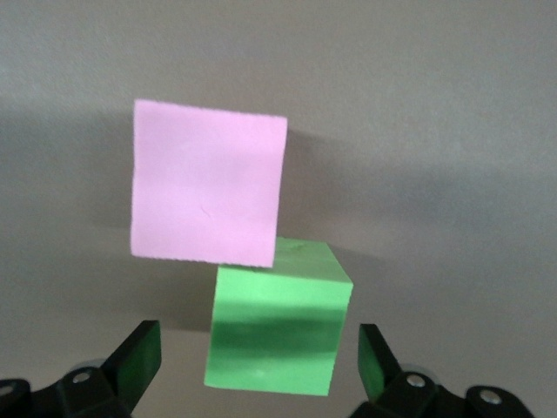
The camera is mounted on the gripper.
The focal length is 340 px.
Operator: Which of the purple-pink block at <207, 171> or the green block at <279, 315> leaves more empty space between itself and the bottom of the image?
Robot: the purple-pink block
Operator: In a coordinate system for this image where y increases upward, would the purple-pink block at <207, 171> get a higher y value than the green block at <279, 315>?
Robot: yes
